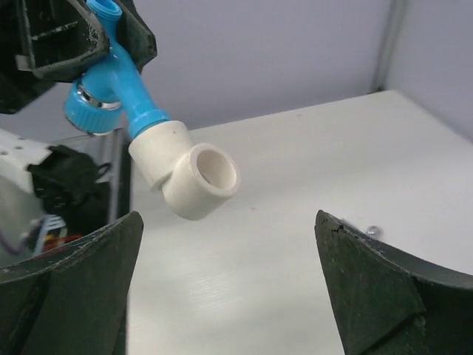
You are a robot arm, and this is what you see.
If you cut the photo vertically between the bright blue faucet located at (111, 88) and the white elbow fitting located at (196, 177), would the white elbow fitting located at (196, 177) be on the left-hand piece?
no
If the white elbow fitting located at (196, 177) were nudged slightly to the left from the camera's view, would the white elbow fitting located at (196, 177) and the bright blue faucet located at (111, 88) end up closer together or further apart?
closer together
